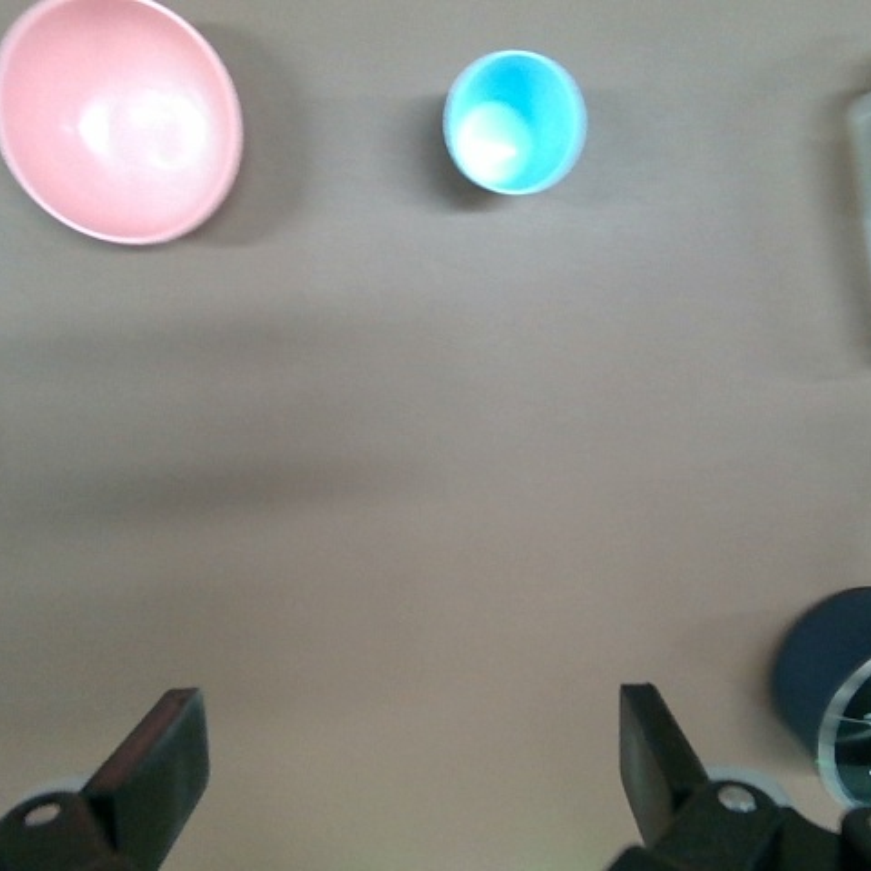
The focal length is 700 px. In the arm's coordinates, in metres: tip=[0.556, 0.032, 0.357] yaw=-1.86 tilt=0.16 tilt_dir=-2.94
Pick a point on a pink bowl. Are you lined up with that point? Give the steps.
Pink bowl: at (117, 118)
Spot straight below the gripper: (403, 395)
Offset right in the picture ≈ -0.174 m
Offset up in the picture ≈ 0.185 m
Picture right, in the arm's axes = (cos(yaw), sin(yaw)) = (cos(-1.86), sin(-1.86)) = (-0.285, -0.958)
Picture up, in the arm's axes = (-sin(yaw), cos(yaw)) = (0.958, -0.285)
Move = offset right · picture right + offset up · picture up = -0.174 · (-0.285, -0.958) + 0.185 · (0.958, -0.285) = (0.227, 0.114) m
Goal = tip + move = (0.556, 0.032) + (0.227, 0.114) = (0.783, 0.146) m
Length of the move = √(0.227² + 0.114²) = 0.254 m
Lined up (within 0.02 m)? 0.254 ≥ 0.02, so no
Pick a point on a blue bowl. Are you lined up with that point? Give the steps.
Blue bowl: at (516, 109)
Spot straight below the gripper: (403, 395)
Offset right in the picture ≈ 0.079 m
Offset up in the picture ≈ 0.191 m
Picture right, in the arm's axes = (cos(yaw), sin(yaw)) = (cos(-1.86), sin(-1.86)) = (-0.285, -0.958)
Picture up, in the arm's axes = (-sin(yaw), cos(yaw)) = (0.958, -0.285)
Move = offset right · picture right + offset up · picture up = 0.079 · (-0.285, -0.958) + 0.191 · (0.958, -0.285) = (0.160, -0.130) m
Goal = tip + move = (0.556, 0.032) + (0.160, -0.130) = (0.716, -0.098) m
Length of the move = √(0.160² + (-0.130)²) = 0.206 m
Lined up (within 0.02 m)? 0.206 ≥ 0.02, so no
